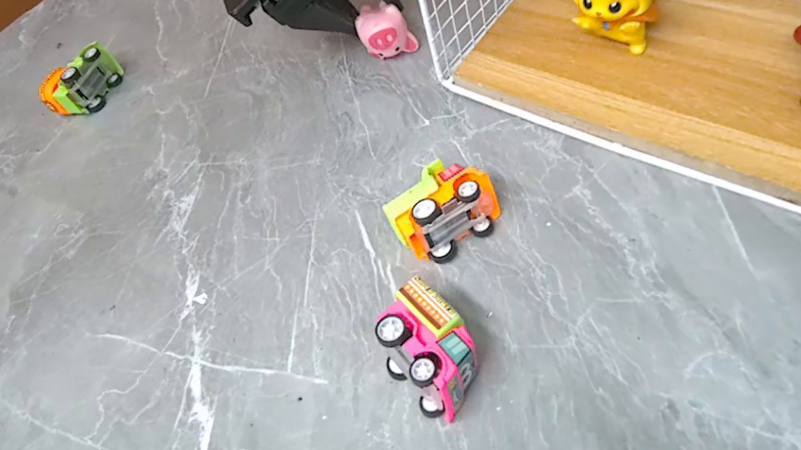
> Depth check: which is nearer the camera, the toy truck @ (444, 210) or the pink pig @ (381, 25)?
toy truck
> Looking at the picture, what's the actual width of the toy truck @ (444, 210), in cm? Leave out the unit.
3.4
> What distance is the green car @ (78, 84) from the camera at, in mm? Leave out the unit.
445
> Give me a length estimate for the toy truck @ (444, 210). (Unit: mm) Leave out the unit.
49
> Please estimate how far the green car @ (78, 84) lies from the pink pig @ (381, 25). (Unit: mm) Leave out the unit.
222
